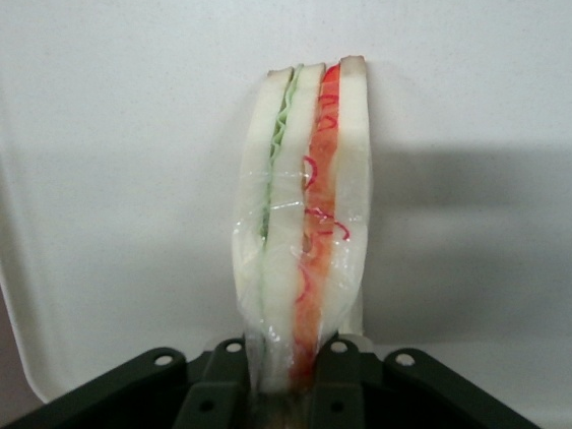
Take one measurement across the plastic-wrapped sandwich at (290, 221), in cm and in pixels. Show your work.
Physical span ≈ 4.8 cm
Edges: (235, 217), (367, 228)
Span in pixels = √((367 - 235)² + (228 - 217)²) = 132 px
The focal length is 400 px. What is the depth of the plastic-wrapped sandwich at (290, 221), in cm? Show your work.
Distance = focal length · physical span / span in pixels = 400 · 4.8 / 132 = 14.5 cm
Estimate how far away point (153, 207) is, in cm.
21.4
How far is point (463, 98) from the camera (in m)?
0.184
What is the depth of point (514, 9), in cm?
17.2
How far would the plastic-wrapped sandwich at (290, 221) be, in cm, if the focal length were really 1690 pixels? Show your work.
Distance = focal length · physical span / span in pixels = 1690 · 4.8 / 132 = 61.5 cm
